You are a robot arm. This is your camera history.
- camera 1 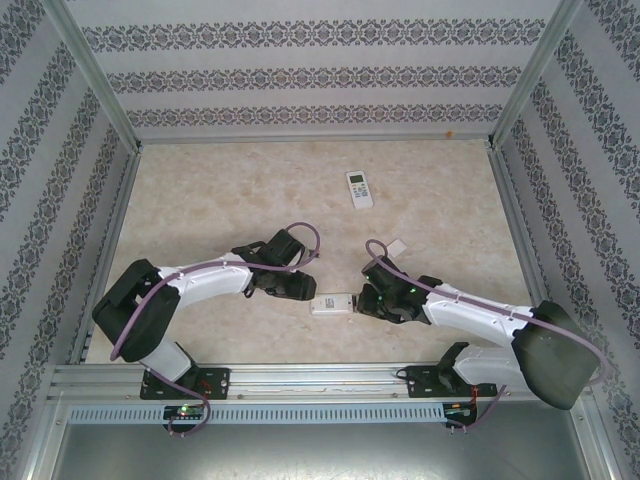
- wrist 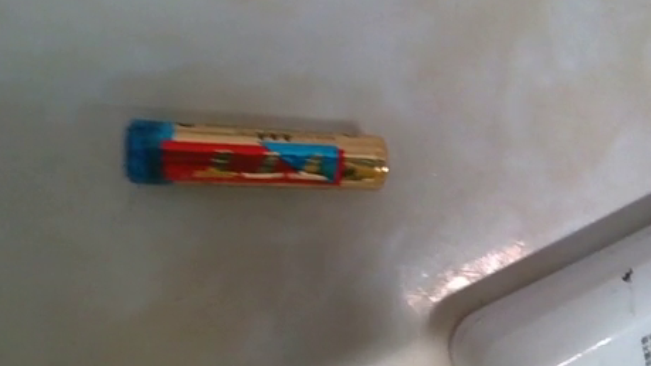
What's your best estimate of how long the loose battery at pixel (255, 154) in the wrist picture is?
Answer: 0.042 metres
